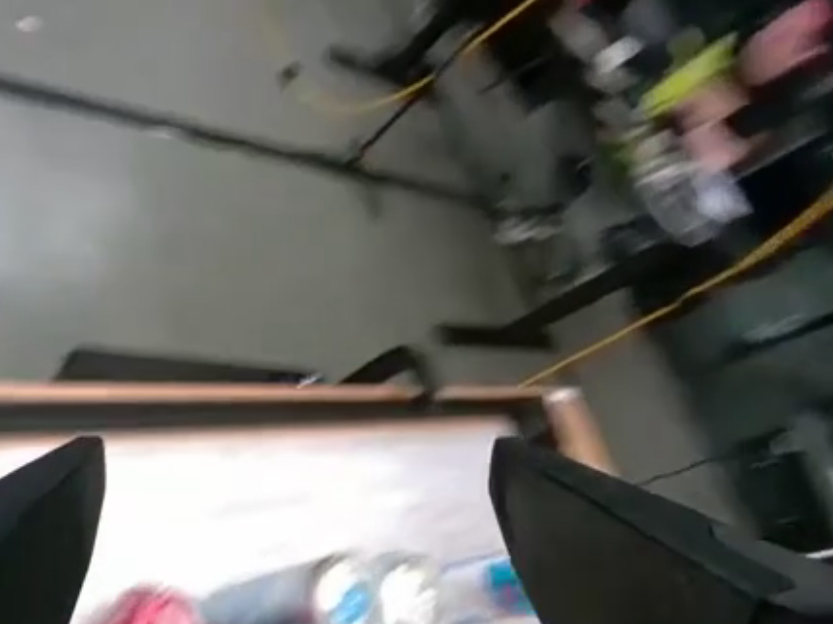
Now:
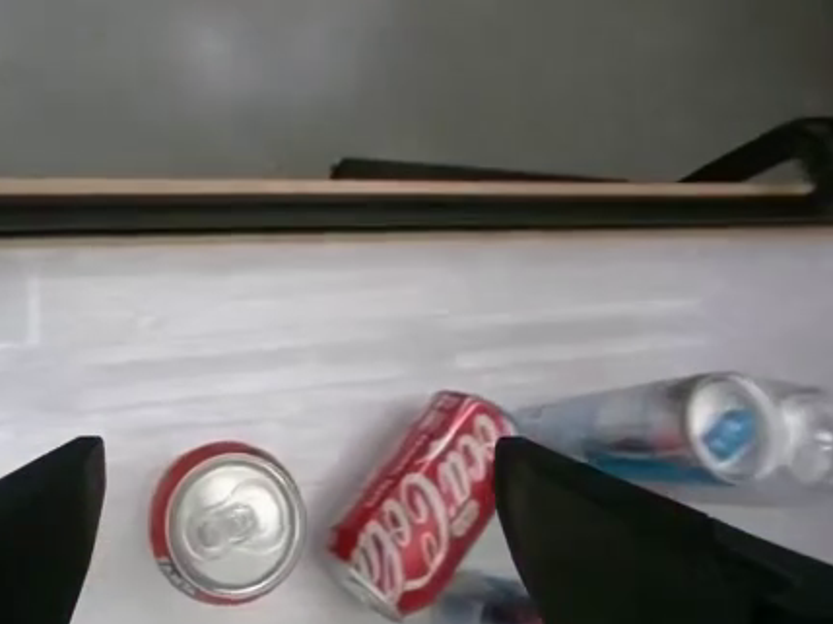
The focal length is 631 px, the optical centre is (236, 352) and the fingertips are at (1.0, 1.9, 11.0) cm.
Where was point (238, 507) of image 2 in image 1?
out of view
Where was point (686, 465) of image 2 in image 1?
out of view
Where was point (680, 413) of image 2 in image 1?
[313, 593]
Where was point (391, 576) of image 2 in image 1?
out of view
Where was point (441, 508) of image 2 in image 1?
out of view
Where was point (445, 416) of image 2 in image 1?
[128, 617]
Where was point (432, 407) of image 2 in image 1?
[117, 608]
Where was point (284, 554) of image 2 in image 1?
out of view
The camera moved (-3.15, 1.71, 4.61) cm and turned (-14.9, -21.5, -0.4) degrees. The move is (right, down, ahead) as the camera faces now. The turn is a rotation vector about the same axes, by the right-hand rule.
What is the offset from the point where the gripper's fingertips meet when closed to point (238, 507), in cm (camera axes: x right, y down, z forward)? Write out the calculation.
Same point in image 1: out of view, so can't triangulate
Depth ≈ 24.7 cm
Right of the camera = (x - centre x) * depth / focal length = (238 - 236) * 24.7 / 631 = 0.1 cm
Down from the camera = (y - centre y) * depth / focal length = (507 - 352) * 24.7 / 631 = 6.1 cm
From the fingertips = (right, down, depth) - fingertips = (0.1, 6.1, 24.7) - (1.0, 1.9, 11.0) = (-0.9, 4.2, 13.7) cm
Between the fingers? no
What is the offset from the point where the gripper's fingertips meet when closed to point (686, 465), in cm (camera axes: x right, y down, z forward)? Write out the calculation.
Same point in image 1: out of view, so can't triangulate
Depth ≈ 28.7 cm
Right of the camera ≈ 20.8 cm
Down from the camera ≈ 5.2 cm
From the fingertips = (right, down, depth) - fingertips = (20.8, 5.2, 28.7) - (1.0, 1.9, 11.0) = (19.8, 3.3, 17.7) cm
Between the fingers? no
